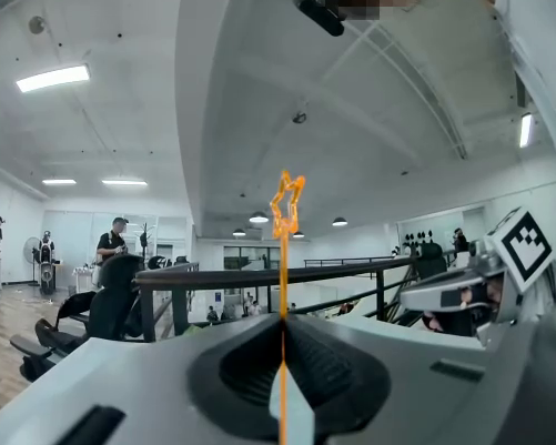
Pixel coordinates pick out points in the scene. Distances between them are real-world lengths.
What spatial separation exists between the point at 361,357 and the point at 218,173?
174.11 inches

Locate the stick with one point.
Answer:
(283,283)

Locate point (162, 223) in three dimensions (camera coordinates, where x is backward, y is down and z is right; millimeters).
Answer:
(-4275, -3, -3313)

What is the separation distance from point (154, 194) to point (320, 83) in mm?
4619

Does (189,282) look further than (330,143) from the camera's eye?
No

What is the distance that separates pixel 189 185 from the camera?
2310mm

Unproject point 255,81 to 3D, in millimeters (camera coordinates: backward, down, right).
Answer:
(-1954, -1974, -320)

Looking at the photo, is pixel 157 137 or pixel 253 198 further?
pixel 253 198

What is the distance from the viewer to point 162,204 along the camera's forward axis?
411.9cm

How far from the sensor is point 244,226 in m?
6.752

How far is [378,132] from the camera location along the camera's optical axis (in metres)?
2.827

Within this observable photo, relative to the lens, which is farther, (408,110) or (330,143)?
(330,143)

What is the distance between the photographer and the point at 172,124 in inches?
105.96

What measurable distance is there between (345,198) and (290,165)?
2668 mm

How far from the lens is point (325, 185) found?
483.8 cm

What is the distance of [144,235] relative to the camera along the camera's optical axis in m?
2.520

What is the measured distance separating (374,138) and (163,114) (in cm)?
408.2

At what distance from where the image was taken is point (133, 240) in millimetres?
3632
